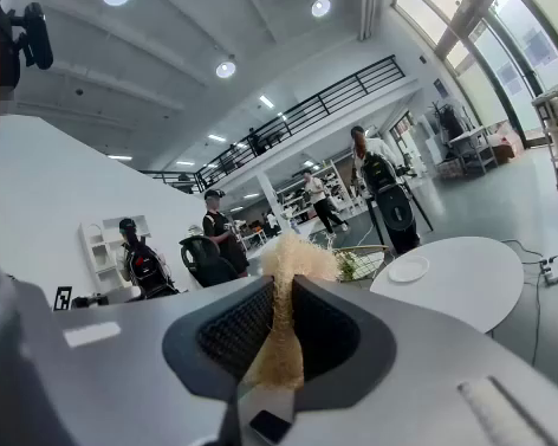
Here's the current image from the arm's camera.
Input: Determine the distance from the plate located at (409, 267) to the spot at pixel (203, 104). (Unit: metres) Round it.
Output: 6.6
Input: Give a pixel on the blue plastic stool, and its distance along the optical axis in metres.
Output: not in frame
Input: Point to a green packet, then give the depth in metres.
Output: not visible
